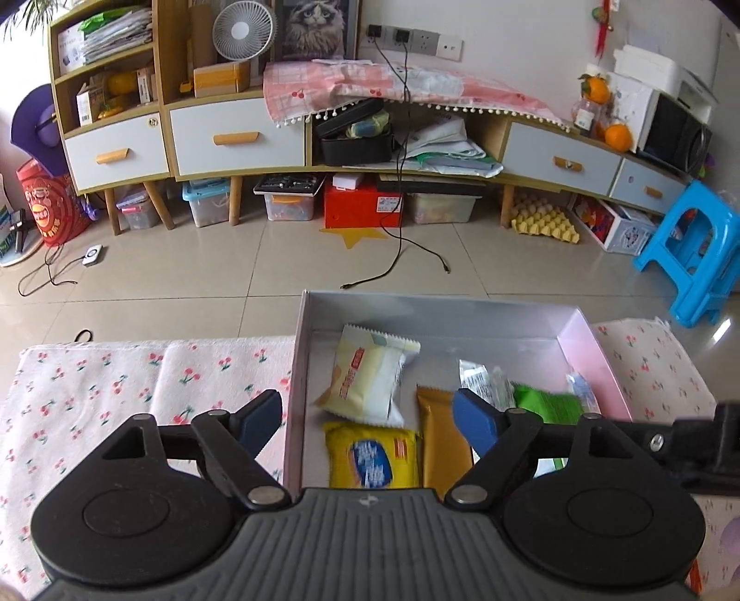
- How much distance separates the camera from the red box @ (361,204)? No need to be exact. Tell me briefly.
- Approximately 0.94 m.
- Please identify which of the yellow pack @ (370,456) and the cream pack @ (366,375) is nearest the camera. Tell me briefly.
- The yellow pack is the nearer one.
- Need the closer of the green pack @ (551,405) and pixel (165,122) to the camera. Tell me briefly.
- The green pack @ (551,405) is the nearer one.
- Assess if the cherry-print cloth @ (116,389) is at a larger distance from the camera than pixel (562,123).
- Nope
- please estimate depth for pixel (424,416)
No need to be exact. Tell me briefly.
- Approximately 0.23 m.
